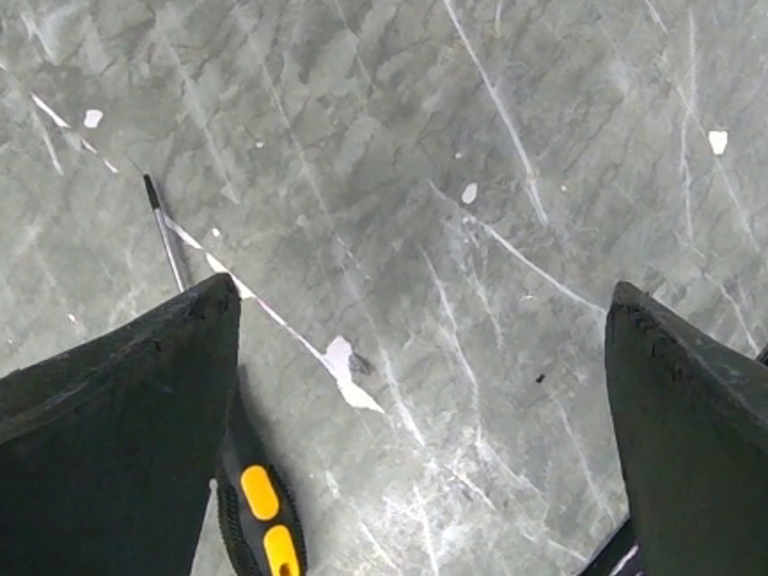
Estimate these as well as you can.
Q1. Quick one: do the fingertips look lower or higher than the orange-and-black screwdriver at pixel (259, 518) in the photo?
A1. Higher.

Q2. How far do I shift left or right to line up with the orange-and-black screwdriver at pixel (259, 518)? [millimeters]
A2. Left 60 mm.

